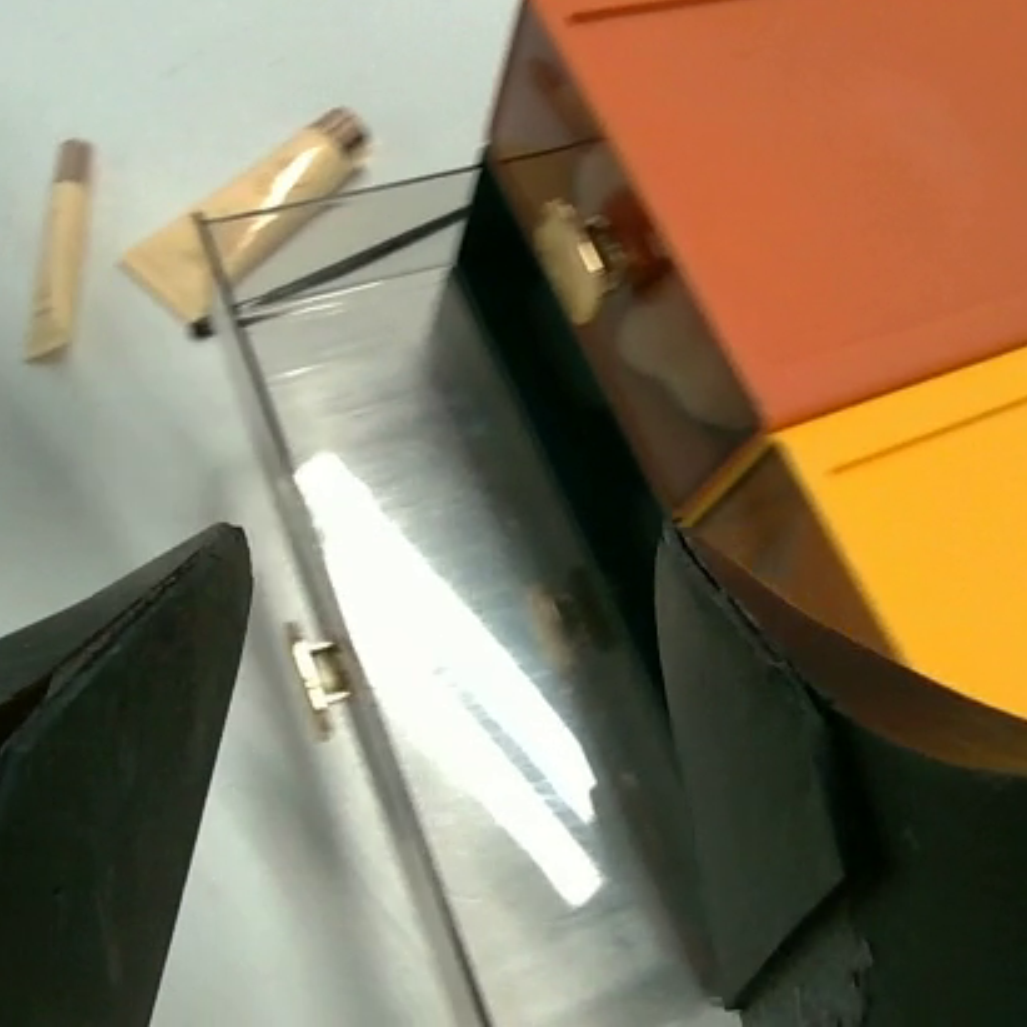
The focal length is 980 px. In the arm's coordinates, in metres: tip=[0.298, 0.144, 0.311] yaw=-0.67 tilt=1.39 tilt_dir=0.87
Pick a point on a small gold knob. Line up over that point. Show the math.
Small gold knob: pixel (313, 670)
Spot straight below the gripper: (332, 818)
Gap right in the picture: about -0.016 m
Gap up in the picture: about 0.030 m
Picture right, in the arm's axes = (cos(yaw), sin(yaw)) = (cos(-0.67), sin(-0.67)) = (0.784, -0.621)
Picture up, in the arm's axes = (-sin(yaw), cos(yaw)) = (0.621, 0.784)
Move = gap right * picture right + gap up * picture up = -0.016 * (0.784, -0.621) + 0.030 * (0.621, 0.784) = (0.006, 0.033) m
Goal = tip + move = (0.298, 0.144) + (0.006, 0.033) = (0.304, 0.177) m
Distance to move = sqrt(0.006^2 + 0.033^2) = 0.034 m
Lined up before moving (within 0.02 m)? 0.034 >= 0.02, so no
